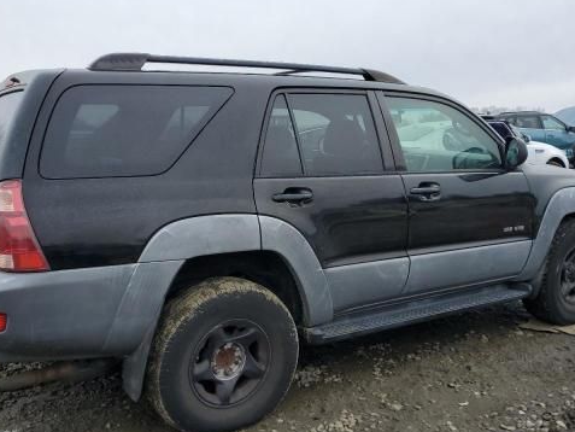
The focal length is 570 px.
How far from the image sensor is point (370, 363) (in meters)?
3.71

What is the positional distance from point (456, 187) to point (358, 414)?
1.52 meters

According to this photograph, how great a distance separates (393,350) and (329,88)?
1.82 m

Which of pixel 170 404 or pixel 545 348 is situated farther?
pixel 545 348

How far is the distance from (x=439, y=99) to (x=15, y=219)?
2728mm

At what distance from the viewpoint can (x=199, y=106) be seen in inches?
112

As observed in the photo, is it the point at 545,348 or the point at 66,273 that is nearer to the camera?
the point at 66,273

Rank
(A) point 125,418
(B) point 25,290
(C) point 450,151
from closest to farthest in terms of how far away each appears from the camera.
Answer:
1. (B) point 25,290
2. (A) point 125,418
3. (C) point 450,151

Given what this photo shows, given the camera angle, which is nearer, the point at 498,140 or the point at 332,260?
the point at 332,260

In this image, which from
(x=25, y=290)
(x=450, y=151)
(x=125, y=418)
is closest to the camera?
(x=25, y=290)

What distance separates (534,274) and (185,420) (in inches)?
108

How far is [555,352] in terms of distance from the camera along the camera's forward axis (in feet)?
12.7

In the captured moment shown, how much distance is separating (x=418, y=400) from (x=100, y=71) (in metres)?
2.42

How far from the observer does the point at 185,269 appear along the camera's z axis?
2840 millimetres

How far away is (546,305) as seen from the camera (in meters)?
4.24

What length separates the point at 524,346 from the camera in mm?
3990

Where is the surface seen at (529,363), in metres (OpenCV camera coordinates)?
(1.57, 0.96, 3.71)

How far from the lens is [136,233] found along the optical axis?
2.54 m

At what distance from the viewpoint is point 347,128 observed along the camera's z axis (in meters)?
3.37

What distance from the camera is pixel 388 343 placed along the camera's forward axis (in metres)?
4.03

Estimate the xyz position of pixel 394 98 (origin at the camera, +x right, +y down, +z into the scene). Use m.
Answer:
(0.67, -0.73, 3.62)

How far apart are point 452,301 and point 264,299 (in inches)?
58.2

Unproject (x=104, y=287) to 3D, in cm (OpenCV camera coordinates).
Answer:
(-80, 31, 246)
